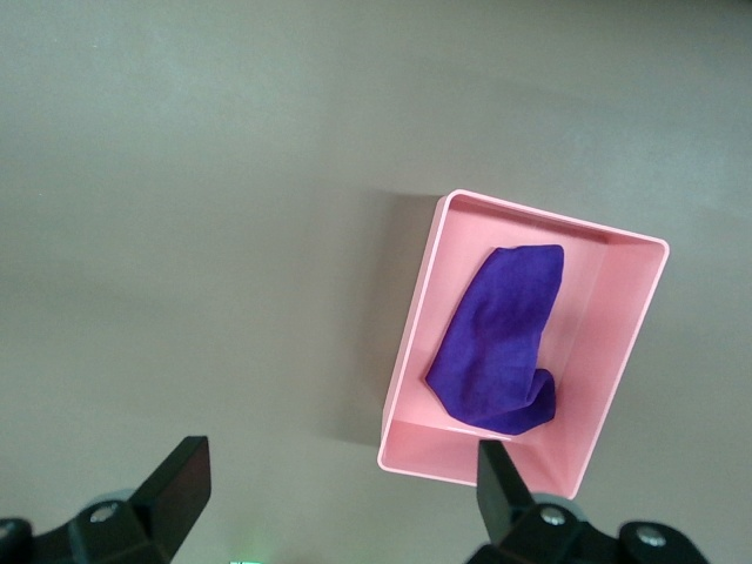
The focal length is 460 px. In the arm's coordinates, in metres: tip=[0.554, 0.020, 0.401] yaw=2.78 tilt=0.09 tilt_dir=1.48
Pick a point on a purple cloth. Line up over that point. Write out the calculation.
Purple cloth: pixel (484, 376)
Spot straight below the gripper: (358, 265)
Offset right in the image ≈ 0.154 m
Offset up in the image ≈ -0.139 m
Image right, in the arm's axes = (cos(yaw), sin(yaw)) = (cos(2.78), sin(2.78)) = (-0.935, 0.354)
Image up, in the arm's axes = (-sin(yaw), cos(yaw)) = (-0.354, -0.935)
Move = offset right × image right + offset up × image up = 0.154 × (-0.935, 0.354) + (-0.139) × (-0.354, -0.935) = (-0.095, 0.184) m
New position = tip + move = (0.554, 0.020) + (-0.095, 0.184) = (0.459, 0.204) m
Distance to move = √((-0.095)² + 0.184²) = 0.207 m
Already lined up (within 0.02 m)? 0.207 ≥ 0.02, so no
